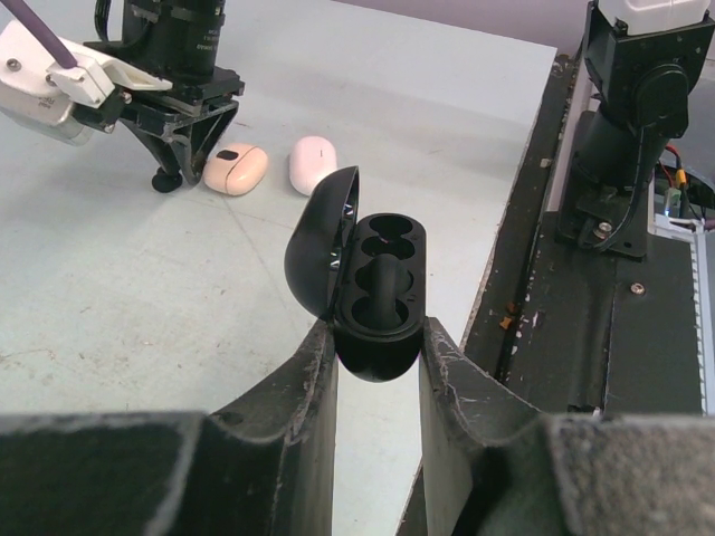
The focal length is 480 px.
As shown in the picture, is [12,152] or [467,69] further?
[467,69]

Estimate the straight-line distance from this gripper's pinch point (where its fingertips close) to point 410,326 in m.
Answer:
0.03

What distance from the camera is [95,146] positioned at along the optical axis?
0.46 m

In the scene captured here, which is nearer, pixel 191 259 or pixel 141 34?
pixel 141 34

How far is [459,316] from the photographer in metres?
0.33

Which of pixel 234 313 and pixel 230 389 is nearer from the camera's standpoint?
pixel 230 389

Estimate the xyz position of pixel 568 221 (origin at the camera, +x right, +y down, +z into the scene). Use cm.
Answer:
(17.0, -3.7, 37.6)

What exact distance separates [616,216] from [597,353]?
0.429ft

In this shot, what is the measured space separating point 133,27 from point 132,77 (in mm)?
48

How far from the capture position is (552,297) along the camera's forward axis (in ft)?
1.11

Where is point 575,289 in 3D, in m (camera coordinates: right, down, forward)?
(0.161, 0.016, 0.341)

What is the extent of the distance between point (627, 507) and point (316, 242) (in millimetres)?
103

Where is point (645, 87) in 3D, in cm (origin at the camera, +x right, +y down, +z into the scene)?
(19.3, -12.1, 30.7)

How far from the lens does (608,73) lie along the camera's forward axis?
1.047 feet

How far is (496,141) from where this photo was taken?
1.534 feet

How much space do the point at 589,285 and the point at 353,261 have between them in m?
0.27

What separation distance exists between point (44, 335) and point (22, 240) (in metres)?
0.10

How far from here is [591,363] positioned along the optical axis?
302mm

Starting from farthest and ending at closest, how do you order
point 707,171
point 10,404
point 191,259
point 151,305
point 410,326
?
point 707,171, point 191,259, point 151,305, point 10,404, point 410,326

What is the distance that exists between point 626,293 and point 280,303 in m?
0.25

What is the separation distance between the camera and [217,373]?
30.4cm

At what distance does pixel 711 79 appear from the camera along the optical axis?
1.805 feet

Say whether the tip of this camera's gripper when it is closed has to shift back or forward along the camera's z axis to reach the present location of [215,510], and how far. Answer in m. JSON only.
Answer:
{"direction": "back", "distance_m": 0.104}

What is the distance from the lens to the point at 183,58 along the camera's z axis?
1.021ft

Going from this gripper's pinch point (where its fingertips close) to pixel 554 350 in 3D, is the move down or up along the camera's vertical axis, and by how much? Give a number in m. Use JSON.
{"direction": "down", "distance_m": 0.036}

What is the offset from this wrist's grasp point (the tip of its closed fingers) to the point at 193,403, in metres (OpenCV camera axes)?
(-0.105, 0.062, 0.142)

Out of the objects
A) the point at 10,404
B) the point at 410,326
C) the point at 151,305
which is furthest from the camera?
the point at 151,305
